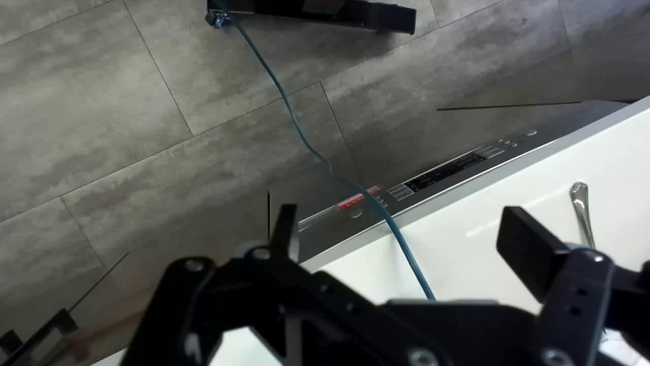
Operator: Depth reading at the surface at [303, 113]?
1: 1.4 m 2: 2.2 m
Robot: 1
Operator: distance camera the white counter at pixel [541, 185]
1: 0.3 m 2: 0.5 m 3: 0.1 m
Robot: 2
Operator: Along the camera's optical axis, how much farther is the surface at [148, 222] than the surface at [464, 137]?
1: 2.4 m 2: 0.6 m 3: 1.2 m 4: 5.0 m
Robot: 2
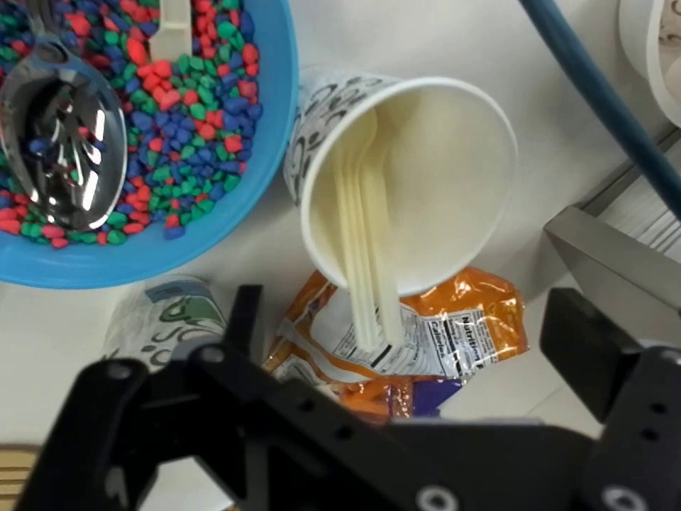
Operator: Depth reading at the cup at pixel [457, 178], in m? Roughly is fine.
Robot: 0.2 m
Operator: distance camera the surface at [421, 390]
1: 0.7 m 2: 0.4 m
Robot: 2
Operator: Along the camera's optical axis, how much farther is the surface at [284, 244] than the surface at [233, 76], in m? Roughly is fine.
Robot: 0.1 m
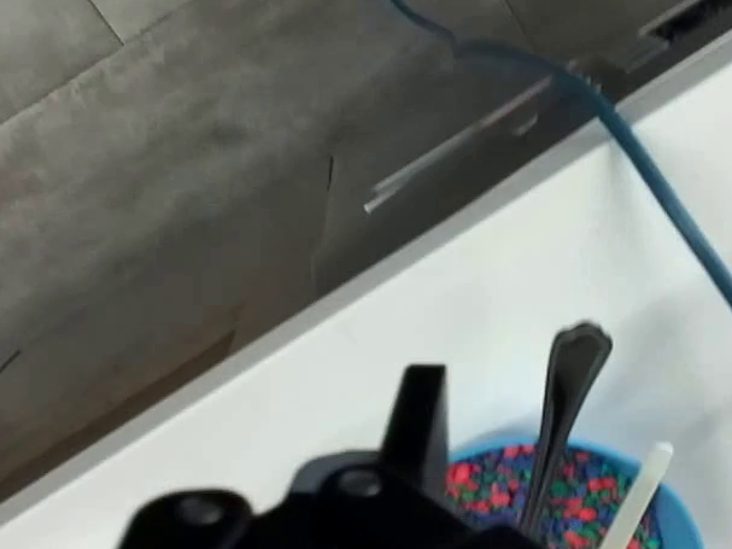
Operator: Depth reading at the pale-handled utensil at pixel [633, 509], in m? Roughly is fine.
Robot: 0.4 m
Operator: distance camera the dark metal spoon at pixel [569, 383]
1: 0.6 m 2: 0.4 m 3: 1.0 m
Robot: 2
